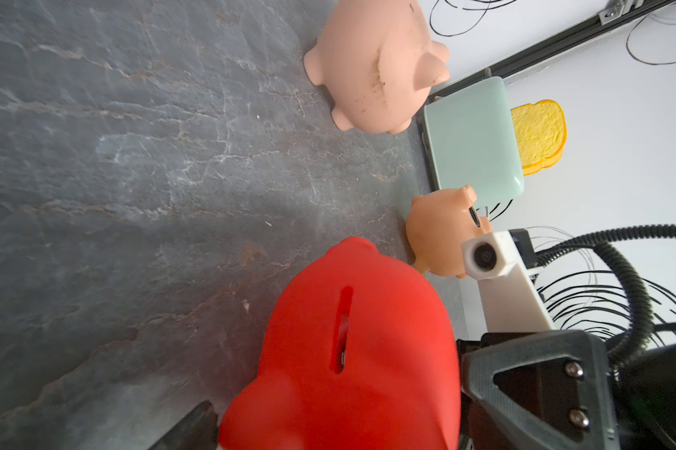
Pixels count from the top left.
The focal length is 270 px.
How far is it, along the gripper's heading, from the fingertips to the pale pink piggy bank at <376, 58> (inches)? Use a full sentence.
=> Projected onto the approach axis, the distance from the fingertips to the pale pink piggy bank at <376, 58> comes to 7.9 inches.
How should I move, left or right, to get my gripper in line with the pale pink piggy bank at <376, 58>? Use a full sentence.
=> The pale pink piggy bank at <376, 58> is positioned to the gripper's right.
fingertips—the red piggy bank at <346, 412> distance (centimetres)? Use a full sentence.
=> From the end effector fingertips to the red piggy bank at <346, 412> it is 1.3 centimetres.
